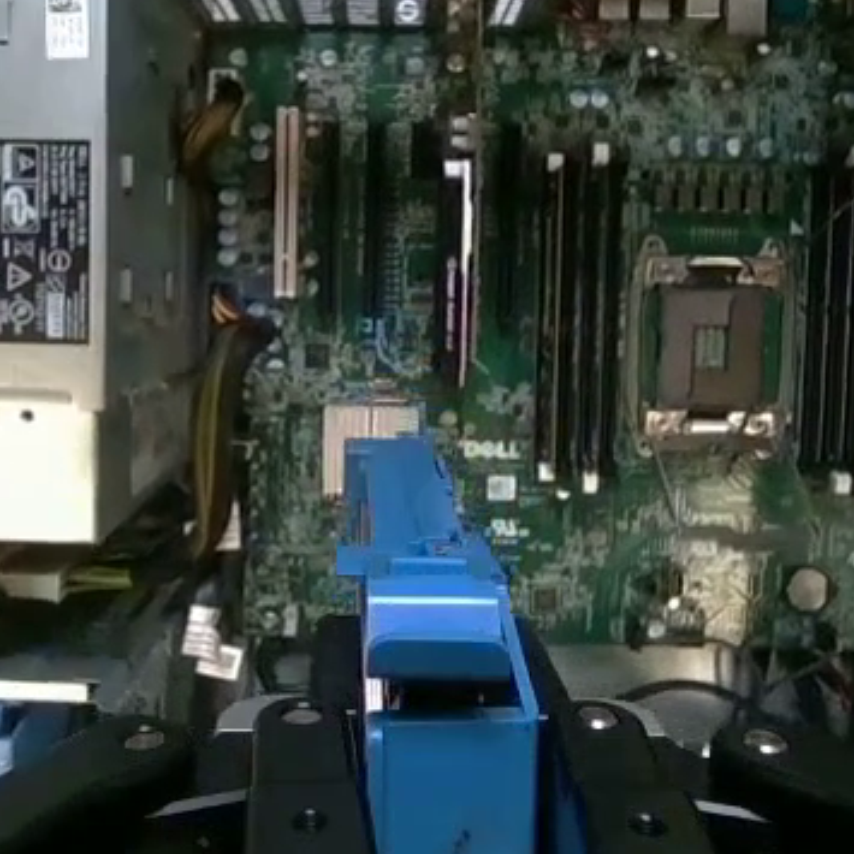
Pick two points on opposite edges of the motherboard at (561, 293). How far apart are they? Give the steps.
Physical size ≈ 29.0 cm
Edge pixels: (561, 25), (561, 641)
Size in pixels = 641 - 25 = 616 px
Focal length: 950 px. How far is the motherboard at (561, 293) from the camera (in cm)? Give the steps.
Distance = focal length × physical size / size in pixels = 950 × 29.0 / 616 = 44.7 cm
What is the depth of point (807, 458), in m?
0.442
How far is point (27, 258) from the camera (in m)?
0.300
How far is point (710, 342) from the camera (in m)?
0.442
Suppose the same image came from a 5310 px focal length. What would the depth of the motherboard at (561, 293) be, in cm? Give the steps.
Distance = focal length × physical size / size in pixels = 5310 × 29.0 / 616 = 250.0 cm
